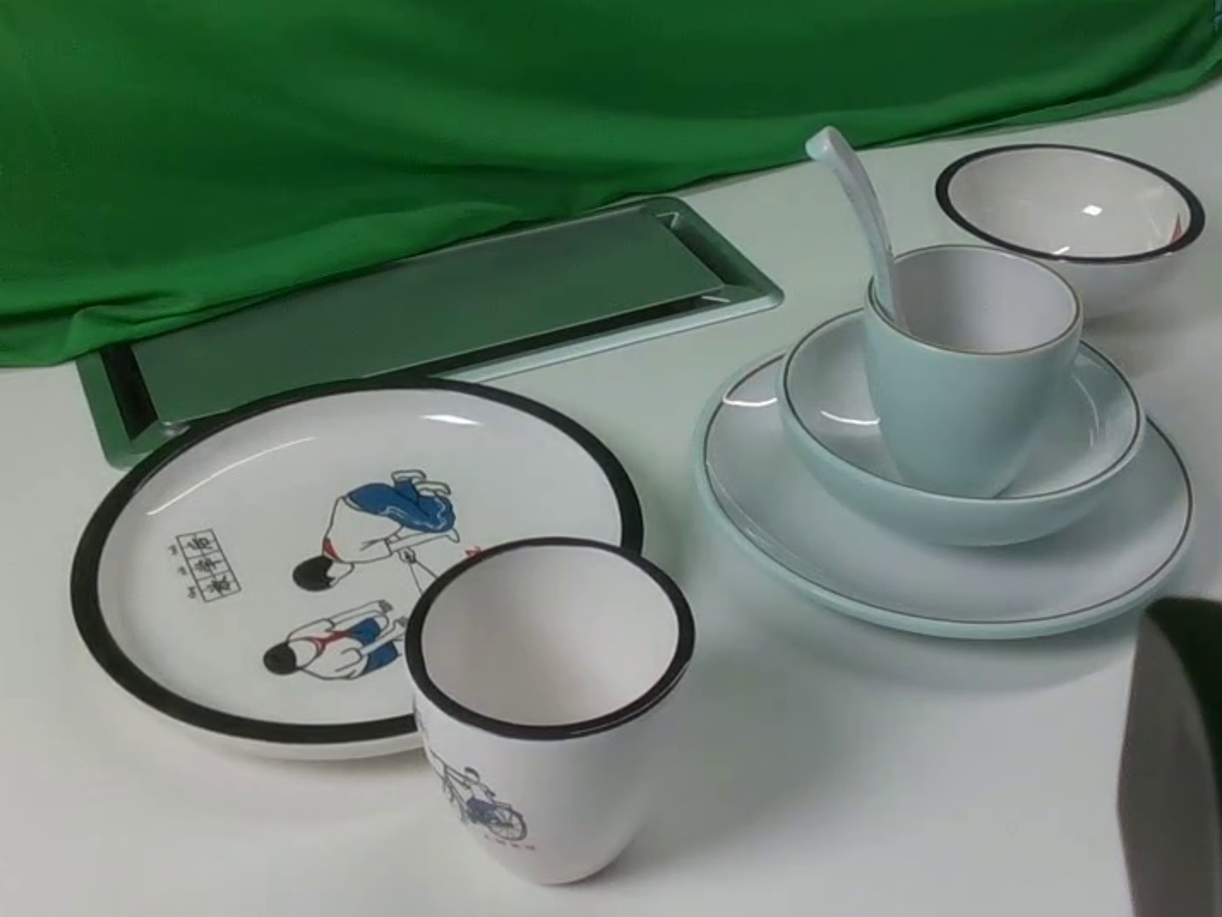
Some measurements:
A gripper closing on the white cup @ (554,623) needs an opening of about 6.8 centimetres.
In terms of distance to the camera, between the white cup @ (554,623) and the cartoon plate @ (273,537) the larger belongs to the cartoon plate.
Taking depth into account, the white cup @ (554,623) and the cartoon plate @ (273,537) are 15.3 centimetres apart.
